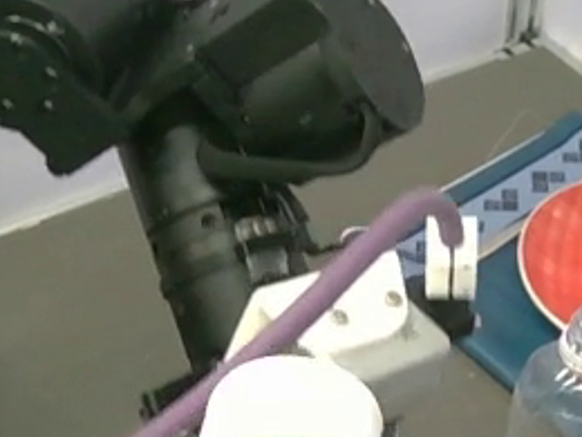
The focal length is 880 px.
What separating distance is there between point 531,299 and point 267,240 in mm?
439

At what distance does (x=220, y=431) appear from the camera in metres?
0.129

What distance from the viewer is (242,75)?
313 mm

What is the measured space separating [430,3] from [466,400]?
503mm

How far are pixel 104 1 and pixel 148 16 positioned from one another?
0.021 m

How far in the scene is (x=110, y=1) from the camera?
314 mm

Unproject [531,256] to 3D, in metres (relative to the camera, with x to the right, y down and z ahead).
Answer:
(0.198, 0.032, 0.718)

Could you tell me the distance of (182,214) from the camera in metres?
0.326

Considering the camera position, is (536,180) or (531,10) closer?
(536,180)

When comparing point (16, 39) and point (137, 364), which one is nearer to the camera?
point (16, 39)

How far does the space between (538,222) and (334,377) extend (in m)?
0.644

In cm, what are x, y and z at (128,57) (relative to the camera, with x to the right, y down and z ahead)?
(-5.7, -5.6, 31.9)

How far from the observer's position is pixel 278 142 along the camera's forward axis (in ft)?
1.033

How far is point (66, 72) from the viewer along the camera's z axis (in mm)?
304

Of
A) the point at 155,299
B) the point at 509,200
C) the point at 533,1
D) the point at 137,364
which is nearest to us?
the point at 137,364

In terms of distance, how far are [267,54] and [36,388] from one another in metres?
0.461

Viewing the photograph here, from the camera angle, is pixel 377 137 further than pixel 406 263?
No

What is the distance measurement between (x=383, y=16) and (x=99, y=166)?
618mm

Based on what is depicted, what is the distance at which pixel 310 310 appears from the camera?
0.757 feet

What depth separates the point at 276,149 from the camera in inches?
12.50

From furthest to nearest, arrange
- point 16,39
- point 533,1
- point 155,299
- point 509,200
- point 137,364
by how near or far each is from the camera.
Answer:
point 533,1 > point 509,200 > point 155,299 > point 137,364 > point 16,39

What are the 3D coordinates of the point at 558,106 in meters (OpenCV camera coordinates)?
(0.275, -0.113, 0.914)

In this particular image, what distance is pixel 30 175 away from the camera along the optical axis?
89.8cm
